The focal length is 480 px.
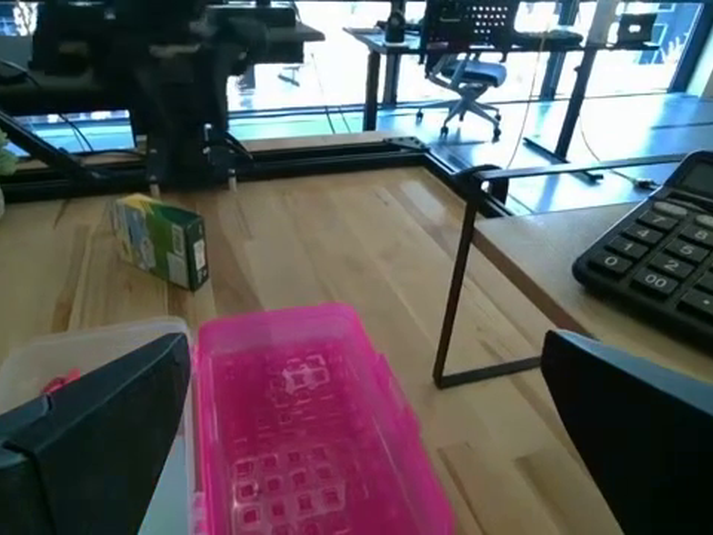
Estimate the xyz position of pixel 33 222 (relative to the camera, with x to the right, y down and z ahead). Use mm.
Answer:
(-397, -56, 564)

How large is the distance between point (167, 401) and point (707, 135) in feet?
15.60

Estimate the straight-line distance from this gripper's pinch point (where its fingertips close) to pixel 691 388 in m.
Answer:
0.06

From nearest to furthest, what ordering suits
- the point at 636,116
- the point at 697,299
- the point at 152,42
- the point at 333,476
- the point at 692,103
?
1. the point at 697,299
2. the point at 333,476
3. the point at 152,42
4. the point at 636,116
5. the point at 692,103

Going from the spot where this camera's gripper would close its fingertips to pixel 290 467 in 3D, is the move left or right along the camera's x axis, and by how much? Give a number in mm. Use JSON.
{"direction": "left", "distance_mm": 48}

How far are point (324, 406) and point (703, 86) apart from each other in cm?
553.4

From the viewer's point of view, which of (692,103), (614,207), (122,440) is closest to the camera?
(122,440)

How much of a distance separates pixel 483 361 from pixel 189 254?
11.27 inches

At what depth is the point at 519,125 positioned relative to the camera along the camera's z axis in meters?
3.69

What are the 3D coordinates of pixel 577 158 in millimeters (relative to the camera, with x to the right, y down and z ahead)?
(1461, -727, 3294)

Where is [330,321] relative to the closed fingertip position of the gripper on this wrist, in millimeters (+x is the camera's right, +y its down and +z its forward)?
(-27, 27, 305)

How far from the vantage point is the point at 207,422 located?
331mm

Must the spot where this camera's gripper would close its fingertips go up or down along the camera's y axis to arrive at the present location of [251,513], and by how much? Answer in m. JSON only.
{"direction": "down", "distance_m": 0.129}

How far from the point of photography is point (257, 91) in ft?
11.33

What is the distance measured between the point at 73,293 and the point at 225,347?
0.18 meters

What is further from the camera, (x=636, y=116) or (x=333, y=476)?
(x=636, y=116)

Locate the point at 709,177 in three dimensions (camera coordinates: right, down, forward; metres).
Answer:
(0.211, -0.054, 0.301)

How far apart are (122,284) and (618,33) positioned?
3.13 meters

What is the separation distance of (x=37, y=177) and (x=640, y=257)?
699mm

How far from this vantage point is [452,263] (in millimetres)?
547

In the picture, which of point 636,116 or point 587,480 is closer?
point 587,480

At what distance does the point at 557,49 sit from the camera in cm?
267.9

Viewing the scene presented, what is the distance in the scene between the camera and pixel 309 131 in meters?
3.22

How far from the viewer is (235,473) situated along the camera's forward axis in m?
0.31

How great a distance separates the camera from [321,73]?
3.38 metres

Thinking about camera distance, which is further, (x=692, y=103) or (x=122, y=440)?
(x=692, y=103)

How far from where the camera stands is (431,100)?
3.67 metres
